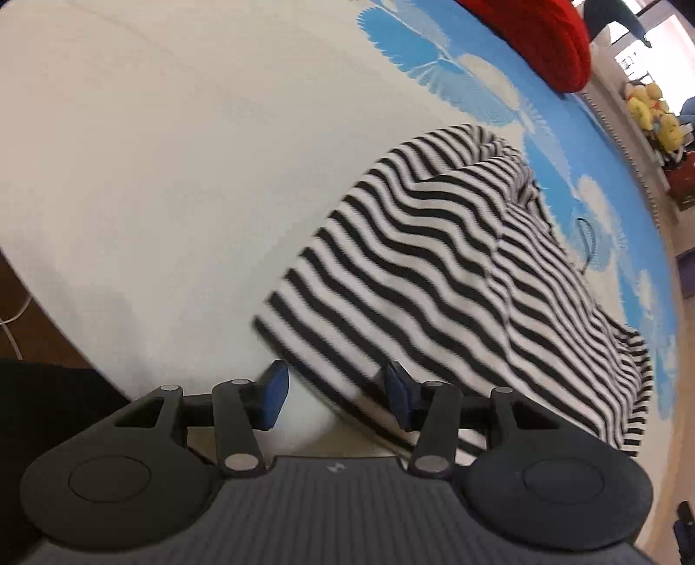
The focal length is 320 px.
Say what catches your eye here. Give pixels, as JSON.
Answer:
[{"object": "black-and-white striped garment", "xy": [456, 279]}]

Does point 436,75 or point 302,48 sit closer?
point 302,48

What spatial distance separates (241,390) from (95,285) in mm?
116

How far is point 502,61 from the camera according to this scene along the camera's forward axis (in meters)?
0.47

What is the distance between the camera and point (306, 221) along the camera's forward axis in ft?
0.65

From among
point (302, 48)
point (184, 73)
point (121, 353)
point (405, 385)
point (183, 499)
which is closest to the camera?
point (183, 499)

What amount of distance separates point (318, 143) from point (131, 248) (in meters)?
0.15

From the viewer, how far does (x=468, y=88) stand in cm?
34.8

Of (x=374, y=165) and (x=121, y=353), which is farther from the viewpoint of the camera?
(x=374, y=165)

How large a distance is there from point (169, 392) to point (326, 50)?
0.33 meters

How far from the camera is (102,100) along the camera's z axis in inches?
6.25

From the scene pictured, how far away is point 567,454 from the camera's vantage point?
0.173 feet

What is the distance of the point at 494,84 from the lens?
15.64 inches

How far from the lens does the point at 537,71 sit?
56.5cm

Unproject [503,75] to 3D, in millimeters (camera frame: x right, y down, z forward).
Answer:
(293, -395, 433)

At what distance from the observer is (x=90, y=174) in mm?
147

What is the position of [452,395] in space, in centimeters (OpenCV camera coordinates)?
(3.4, 3.2, 9.3)

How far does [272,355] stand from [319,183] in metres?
0.12
